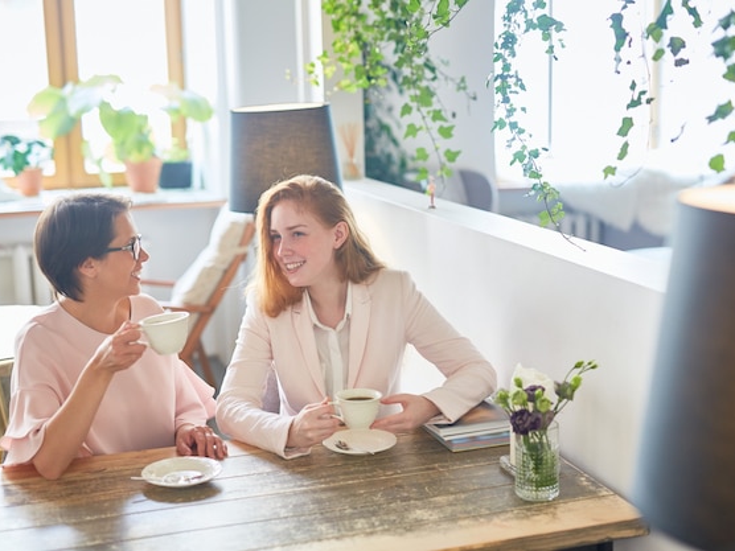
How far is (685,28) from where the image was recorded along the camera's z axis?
504 cm

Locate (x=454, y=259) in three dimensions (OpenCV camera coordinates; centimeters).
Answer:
(25, -5, 294)

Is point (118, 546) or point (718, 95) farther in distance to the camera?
point (718, 95)

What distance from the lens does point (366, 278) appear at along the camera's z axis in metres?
2.56

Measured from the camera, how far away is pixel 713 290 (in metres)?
0.82

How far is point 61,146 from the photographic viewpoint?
5582 mm

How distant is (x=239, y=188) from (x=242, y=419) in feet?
4.40

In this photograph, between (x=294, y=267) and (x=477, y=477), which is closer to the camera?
(x=477, y=477)

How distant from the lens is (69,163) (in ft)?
18.4

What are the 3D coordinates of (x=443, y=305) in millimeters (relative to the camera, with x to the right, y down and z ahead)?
(226, 90, 3047)

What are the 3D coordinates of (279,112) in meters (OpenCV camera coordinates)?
(-0.29, -0.54, 3.39)

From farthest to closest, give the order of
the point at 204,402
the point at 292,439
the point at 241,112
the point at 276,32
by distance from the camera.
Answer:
the point at 276,32 > the point at 241,112 > the point at 204,402 > the point at 292,439

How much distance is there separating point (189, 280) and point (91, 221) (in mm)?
2381

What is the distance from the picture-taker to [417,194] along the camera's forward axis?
3.62m

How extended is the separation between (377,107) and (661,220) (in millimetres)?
1744

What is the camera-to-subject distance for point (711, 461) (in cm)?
83

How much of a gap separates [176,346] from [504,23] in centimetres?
114

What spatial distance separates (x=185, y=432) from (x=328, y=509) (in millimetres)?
533

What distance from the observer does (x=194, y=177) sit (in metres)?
5.71

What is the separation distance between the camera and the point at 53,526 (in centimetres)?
189

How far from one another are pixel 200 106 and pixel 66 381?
322cm

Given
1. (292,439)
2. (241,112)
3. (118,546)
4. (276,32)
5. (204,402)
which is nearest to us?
(118,546)

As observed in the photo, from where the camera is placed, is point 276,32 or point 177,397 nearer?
point 177,397
